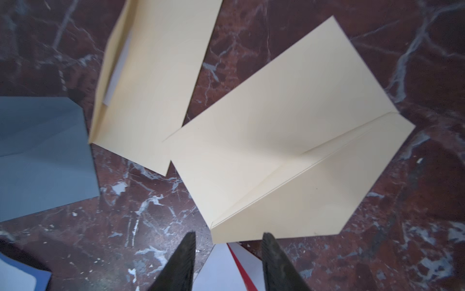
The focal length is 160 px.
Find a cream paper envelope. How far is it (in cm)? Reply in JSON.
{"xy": [280, 159], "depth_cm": 17.4}
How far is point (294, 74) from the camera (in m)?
0.172
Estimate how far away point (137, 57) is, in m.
0.200
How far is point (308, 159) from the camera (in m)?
0.169
